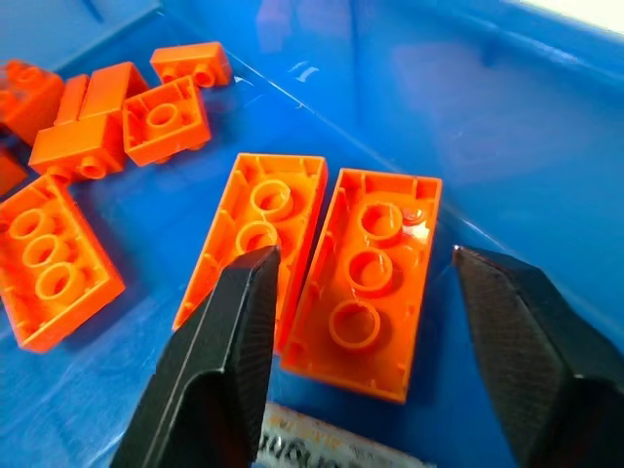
As the crow flies, the battery at 331,450 to the surface at 340,375 is 1.7 cm.
As the crow flies, the surface at 552,71 to the surface at 197,319 is 8.1 cm.
As the crow flies, the surface at 269,152 to the surface at 540,88 is 9.2 cm.
As the crow flies, the surface at 37,106 to the surface at 95,375 is 12.5 cm.
